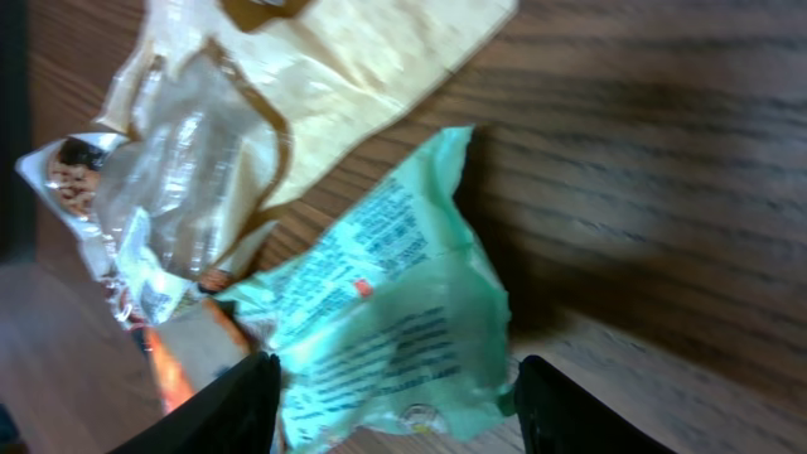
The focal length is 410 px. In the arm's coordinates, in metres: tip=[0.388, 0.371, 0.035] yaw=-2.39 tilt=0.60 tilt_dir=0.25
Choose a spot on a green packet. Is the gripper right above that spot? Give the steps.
Green packet: at (380, 314)
Going straight down, the gripper lands at: (411, 365)
Offset right in the picture ≈ -0.010 m
Offset up in the picture ≈ 0.011 m
Picture right, in the arm's axes = (cos(yaw), sin(yaw)) = (cos(-2.39), sin(-2.39)) = (-0.731, -0.683)
Picture up, in the arm's axes = (-sin(yaw), cos(yaw)) = (0.683, -0.731)
Move = offset right * picture right + offset up * picture up = -0.010 * (-0.731, -0.683) + 0.011 * (0.683, -0.731) = (0.015, -0.001) m
Goal = tip + move = (0.388, 0.371) + (0.015, -0.001) = (0.403, 0.370) m
Distance to move = sqrt(0.015^2 + (-0.001)^2) = 0.015 m
Lined up (within 0.02 m)? 0.015 < 0.02, so yes
